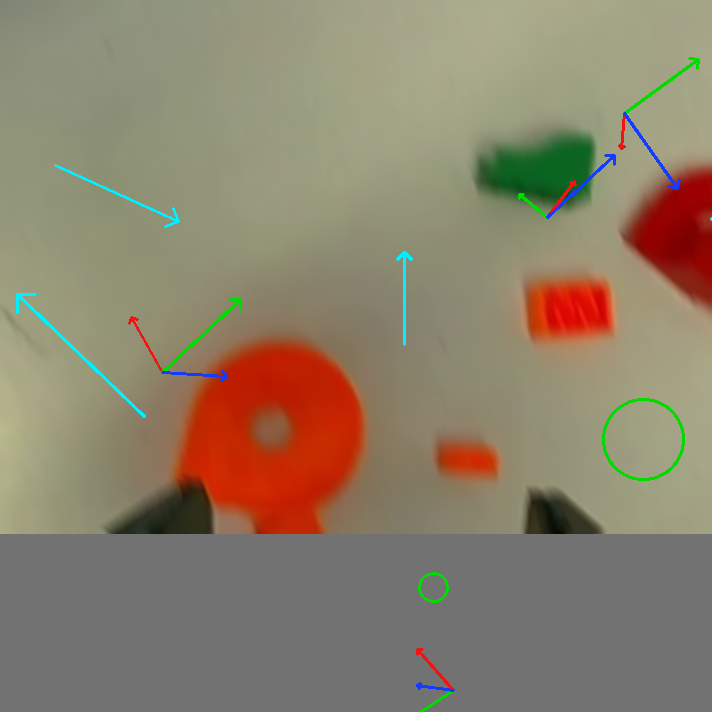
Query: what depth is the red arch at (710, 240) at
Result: 310 mm
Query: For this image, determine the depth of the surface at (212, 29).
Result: 298 mm
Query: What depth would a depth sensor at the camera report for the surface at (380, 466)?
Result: 292 mm
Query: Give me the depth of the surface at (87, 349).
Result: 277 mm
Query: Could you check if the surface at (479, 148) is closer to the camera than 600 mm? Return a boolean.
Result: true
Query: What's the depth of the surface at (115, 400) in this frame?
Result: 277 mm
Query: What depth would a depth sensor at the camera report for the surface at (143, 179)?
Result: 287 mm
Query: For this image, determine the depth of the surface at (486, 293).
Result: 308 mm
